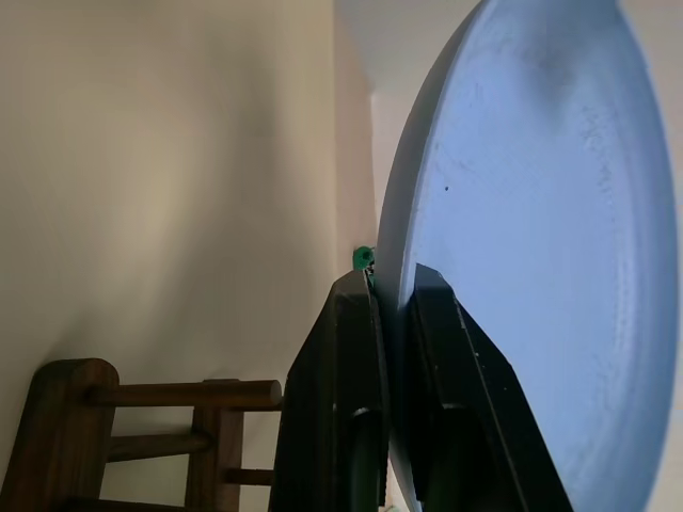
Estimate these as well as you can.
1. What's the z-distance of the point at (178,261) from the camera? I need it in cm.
Maybe 22.9 centimeters.
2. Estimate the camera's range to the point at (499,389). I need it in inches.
2.5 inches, roughly.
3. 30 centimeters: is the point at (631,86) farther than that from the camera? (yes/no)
no
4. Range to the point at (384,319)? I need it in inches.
About 3.0 inches from the camera.
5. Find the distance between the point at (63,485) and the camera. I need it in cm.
Its depth is about 14.3 centimeters.
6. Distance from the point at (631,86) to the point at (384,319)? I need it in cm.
That's roughly 16.7 centimeters.
